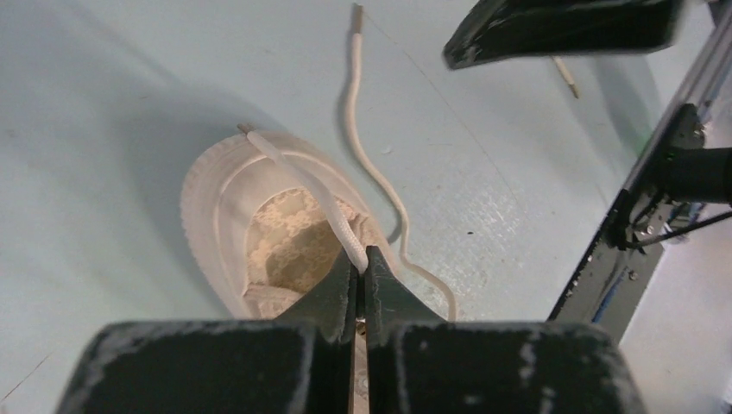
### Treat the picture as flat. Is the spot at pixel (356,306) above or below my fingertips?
below

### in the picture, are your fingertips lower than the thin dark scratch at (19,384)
no

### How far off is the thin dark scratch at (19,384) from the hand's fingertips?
approximately 17.7cm

